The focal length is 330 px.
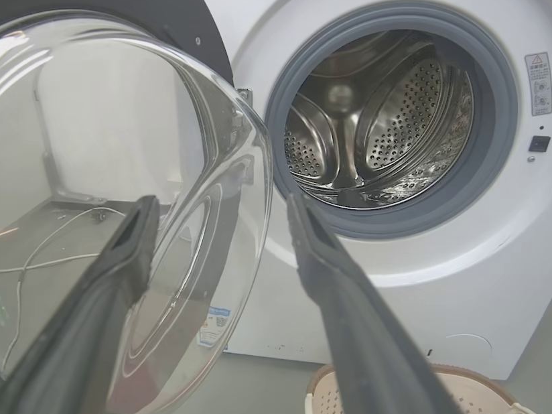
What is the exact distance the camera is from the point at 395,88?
0.817 m

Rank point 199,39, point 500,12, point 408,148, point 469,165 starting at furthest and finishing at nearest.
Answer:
point 408,148
point 469,165
point 500,12
point 199,39

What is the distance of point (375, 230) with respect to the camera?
561 mm

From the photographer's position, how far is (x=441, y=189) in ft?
1.823

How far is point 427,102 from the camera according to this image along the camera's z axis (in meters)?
0.812

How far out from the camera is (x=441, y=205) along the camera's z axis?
540 mm

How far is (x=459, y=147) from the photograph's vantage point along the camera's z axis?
0.531 metres

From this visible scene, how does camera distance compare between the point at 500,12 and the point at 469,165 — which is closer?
the point at 500,12

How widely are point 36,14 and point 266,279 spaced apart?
503 mm

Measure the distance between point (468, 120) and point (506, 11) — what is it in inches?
5.85

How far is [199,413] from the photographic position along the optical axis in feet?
2.009

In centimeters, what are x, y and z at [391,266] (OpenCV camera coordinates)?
(19.1, 9.9, 59.0)

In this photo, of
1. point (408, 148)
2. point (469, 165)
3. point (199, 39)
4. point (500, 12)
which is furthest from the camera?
point (408, 148)

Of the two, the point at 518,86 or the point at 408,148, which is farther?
the point at 408,148

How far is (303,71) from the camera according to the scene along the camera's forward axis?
44.8 cm

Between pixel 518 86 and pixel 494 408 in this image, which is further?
pixel 494 408

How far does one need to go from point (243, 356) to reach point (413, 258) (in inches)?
15.74

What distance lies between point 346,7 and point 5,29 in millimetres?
384

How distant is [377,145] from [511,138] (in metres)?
0.414

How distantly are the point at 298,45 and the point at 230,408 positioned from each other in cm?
63.4

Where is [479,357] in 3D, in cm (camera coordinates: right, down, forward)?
(37.0, 27.4, 66.2)

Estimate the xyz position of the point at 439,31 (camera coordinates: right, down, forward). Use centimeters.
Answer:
(20.4, -21.9, 42.0)

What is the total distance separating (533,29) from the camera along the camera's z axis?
41.8 cm
